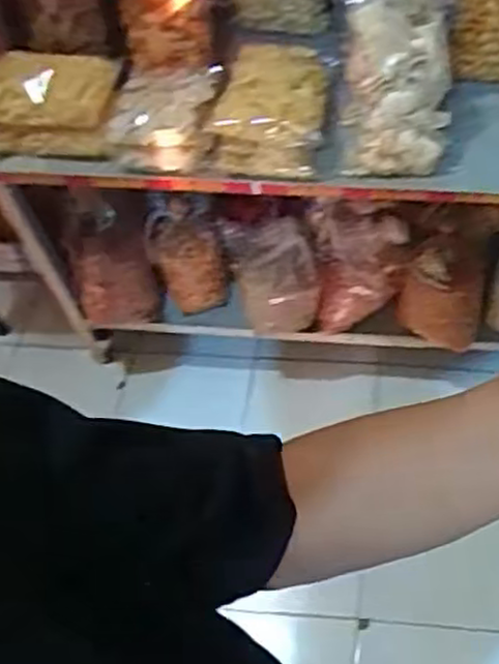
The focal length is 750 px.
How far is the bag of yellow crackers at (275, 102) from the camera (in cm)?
119.6
